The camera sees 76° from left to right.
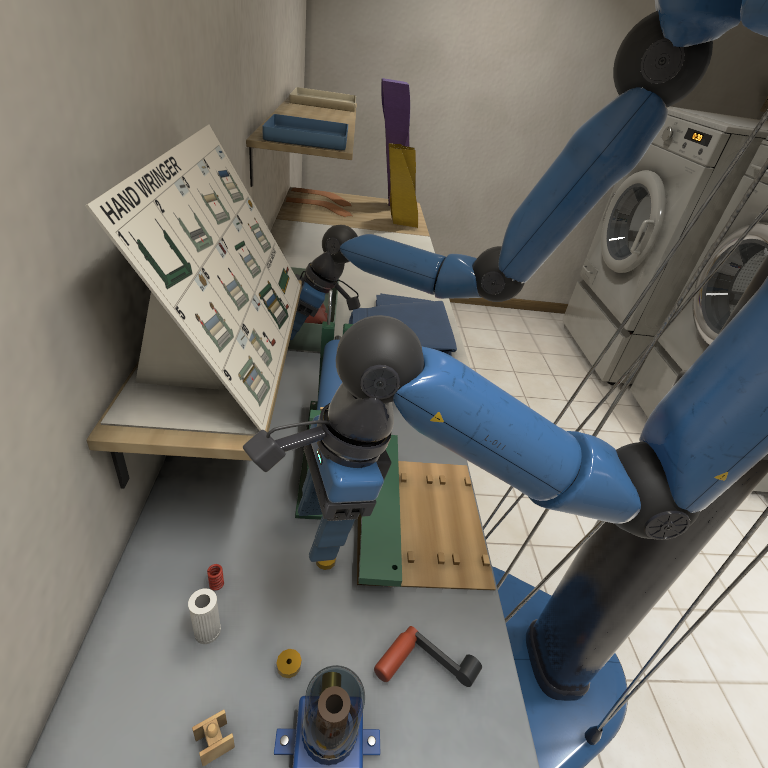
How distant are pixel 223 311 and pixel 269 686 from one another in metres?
0.455

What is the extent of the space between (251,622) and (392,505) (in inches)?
10.00

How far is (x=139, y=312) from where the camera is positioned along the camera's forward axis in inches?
27.26

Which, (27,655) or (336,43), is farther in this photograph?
(336,43)

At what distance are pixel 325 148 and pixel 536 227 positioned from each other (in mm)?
769

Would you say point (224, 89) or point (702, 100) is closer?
point (224, 89)

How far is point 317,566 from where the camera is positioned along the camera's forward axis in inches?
28.19

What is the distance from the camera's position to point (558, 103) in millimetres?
2665

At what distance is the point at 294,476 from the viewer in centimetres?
84.8

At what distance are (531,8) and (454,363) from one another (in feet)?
9.151

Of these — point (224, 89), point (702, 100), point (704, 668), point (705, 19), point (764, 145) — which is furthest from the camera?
point (702, 100)

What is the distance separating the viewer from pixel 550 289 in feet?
10.925

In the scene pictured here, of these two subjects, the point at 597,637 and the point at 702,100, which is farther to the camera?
the point at 702,100

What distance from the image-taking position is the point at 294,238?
5.851 ft

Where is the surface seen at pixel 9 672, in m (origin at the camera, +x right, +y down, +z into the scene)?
(-0.353, 0.272, 0.461)

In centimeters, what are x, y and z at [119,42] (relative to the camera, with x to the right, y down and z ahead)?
(-30.9, -39.9, 57.2)

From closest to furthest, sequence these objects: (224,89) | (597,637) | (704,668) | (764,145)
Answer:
(597,637)
(224,89)
(704,668)
(764,145)

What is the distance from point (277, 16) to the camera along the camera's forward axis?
1.608m

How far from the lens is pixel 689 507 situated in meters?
0.456

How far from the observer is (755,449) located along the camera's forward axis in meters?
0.411

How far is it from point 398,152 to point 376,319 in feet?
5.401

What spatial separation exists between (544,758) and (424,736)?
0.677 m

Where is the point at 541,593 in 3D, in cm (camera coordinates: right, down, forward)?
(43.4, 57.7, 134.7)
